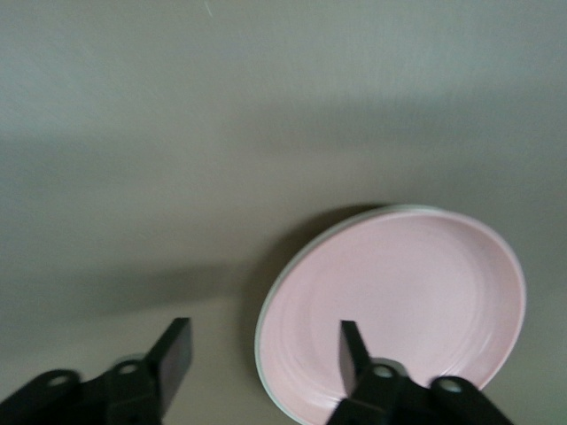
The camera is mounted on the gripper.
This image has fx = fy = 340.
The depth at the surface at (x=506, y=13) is 21.3 centimetres.
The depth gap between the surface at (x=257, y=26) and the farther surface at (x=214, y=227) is 3.2 centimetres.
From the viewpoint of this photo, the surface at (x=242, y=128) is 20.9 centimetres away.
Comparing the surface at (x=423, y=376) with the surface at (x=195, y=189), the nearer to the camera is the surface at (x=195, y=189).
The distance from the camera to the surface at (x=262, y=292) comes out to 24.6 centimetres.
